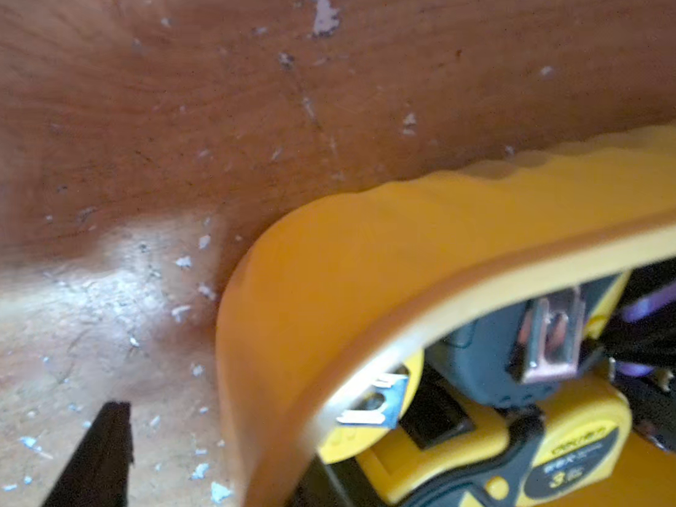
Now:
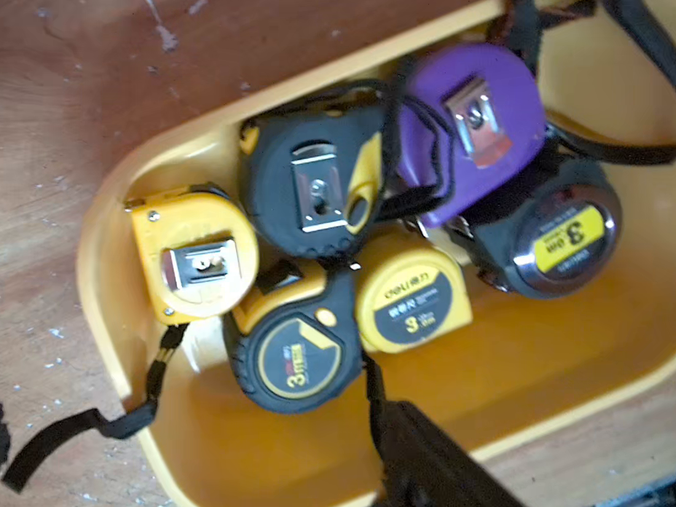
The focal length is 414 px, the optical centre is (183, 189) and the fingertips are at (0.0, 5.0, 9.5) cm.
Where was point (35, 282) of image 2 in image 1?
[10, 368]
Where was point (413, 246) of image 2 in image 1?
[605, 394]
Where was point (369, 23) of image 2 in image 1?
[588, 68]
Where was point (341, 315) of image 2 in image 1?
[514, 485]
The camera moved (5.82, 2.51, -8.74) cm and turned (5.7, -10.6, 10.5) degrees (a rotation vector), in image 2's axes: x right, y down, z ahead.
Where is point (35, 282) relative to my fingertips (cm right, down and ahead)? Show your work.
In image 1: (10, 368)
Lens distortion: small
Without the rotation = (10, 368) rotated by (-5.7, 10.6, -10.5) degrees = (126, 430)
Shift in y = 430 - 282 = 148 px
Pixels from centre = 430 - 189 = 241 px
Depth = (focal length * move down - pixels from centre * move ahead) / shift = (414 * 2.51 - 241 * (-8.74)) / 148 = (1039.14 - (-2106.34)) / 148 = 3145.48 / 148 = 21.3 cm
Right of the camera ≈ -7.7 cm
Down from the camera ≈ 4.5 cm
Offset = (right, down, depth) - fingertips = (-7.7, 4.5, 21.3) - (0.0, 5.0, 9.5) = (-7.7, -0.5, 11.8) cm
If I closed now, would that point be between the fingertips? no
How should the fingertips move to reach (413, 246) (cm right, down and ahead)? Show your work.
In image 1: (605, 394)
Lens distortion: small
Without the rotation = (605, 394) rotated by (-5.7, 10.6, -10.5) degrees = (885, 396)
Shift in x = 885 - 413 = 472 px
Pixels from centre = 885 - 183 = 702 px
Depth = (focal length * move right - pixels from centre * move ahead) / shift = (414 * 5.82 - 702 * (-8.74)) / 472 = (2409.48 - (-6135.48)) / 472 = 8544.96 / 472 = 18.1 cm
Right of the camera ≈ 10.1 cm
Down from the camera ≈ 2.3 cm
Offset = (right, down, depth) - fingertips = (10.1, 2.3, 18.1) - (0.0, 5.0, 9.5) = (10.1, -2.7, 8.6) cm
If I closed now, would that point be between the fingertips? no
